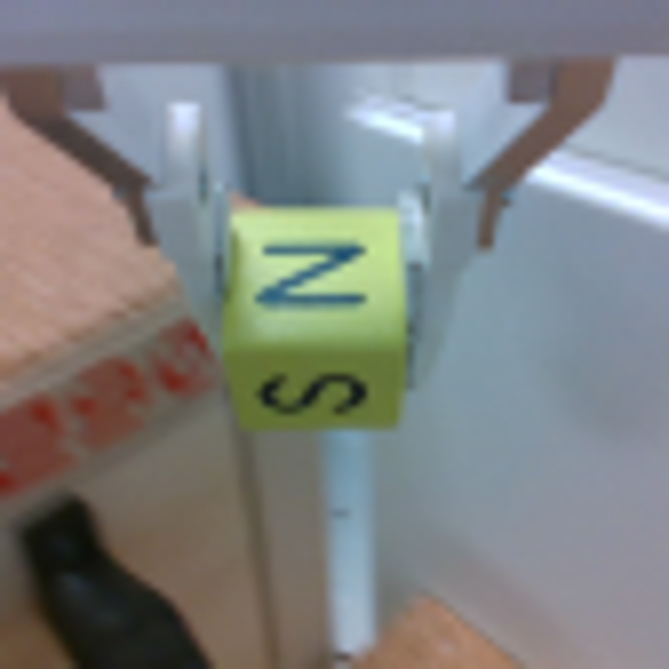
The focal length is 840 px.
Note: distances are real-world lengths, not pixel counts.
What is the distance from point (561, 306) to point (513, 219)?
0.03m

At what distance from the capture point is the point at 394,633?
39.9 cm

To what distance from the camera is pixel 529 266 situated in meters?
0.28

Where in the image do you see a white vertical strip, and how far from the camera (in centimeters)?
[354,545], 58.6 centimeters

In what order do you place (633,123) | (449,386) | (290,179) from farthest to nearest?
(290,179) > (449,386) > (633,123)

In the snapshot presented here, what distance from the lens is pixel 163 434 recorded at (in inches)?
10.62

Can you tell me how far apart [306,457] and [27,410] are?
0.13 m

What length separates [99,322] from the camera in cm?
24.1

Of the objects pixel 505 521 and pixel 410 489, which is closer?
pixel 505 521

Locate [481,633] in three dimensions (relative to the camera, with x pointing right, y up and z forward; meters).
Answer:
(0.066, -0.141, 0.398)

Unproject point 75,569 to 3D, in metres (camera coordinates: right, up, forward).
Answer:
(-0.078, -0.069, 0.247)

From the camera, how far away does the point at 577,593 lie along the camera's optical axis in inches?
13.32

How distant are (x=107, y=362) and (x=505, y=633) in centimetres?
23.9

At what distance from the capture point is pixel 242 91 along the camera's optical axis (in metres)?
0.49

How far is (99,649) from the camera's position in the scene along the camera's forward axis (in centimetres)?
23.3

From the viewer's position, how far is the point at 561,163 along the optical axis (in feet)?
0.87

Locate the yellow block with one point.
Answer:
[322, 322]

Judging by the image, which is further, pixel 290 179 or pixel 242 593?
pixel 290 179

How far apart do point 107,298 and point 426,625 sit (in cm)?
24.0
